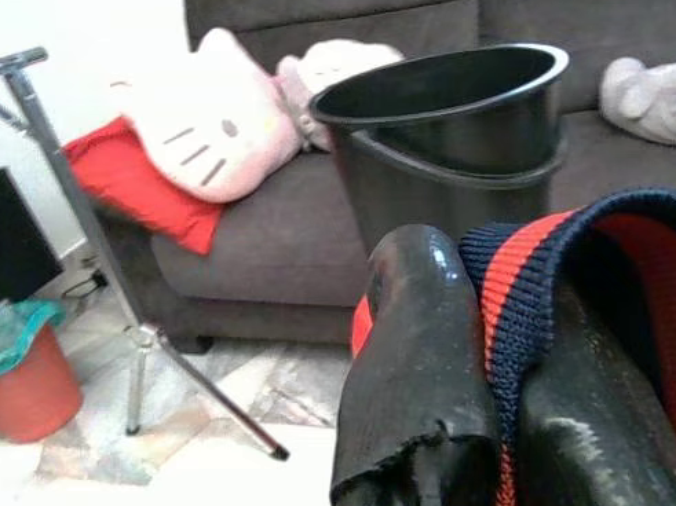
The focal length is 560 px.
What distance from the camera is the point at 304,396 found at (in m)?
1.271

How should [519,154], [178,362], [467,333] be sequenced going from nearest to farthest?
[467,333]
[519,154]
[178,362]

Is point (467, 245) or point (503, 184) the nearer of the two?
point (467, 245)

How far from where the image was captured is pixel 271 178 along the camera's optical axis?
48.76 inches

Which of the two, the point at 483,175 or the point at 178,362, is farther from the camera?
the point at 178,362

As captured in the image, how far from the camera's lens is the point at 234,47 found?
4.328ft

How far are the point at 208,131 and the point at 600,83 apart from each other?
828 mm

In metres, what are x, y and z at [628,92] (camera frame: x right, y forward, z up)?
(0.526, 0.976, 0.291)

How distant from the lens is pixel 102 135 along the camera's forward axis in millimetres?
1194

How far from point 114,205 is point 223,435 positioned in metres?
0.541

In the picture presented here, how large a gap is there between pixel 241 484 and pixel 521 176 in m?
0.835

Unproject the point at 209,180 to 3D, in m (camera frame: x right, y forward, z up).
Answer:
(-0.253, 1.129, 0.145)

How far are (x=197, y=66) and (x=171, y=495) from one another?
87.9 centimetres

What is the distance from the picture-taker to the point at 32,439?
53.15 inches

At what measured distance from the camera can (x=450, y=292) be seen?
0.066 meters

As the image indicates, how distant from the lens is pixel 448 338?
60 millimetres

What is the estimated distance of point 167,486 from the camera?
1.142 meters

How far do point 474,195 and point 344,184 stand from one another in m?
0.173

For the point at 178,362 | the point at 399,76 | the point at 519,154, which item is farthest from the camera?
the point at 178,362

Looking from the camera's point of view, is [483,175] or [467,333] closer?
[467,333]

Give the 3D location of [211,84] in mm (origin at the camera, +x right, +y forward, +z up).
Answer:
(-261, 1181, 351)

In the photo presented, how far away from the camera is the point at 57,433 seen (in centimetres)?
136.4
